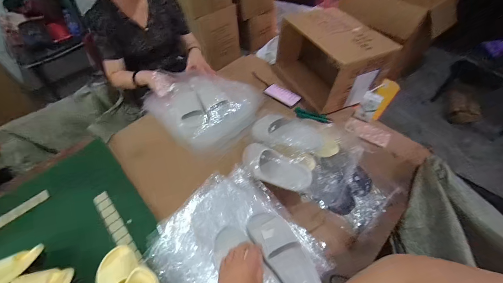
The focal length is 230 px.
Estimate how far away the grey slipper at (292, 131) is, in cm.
75.2
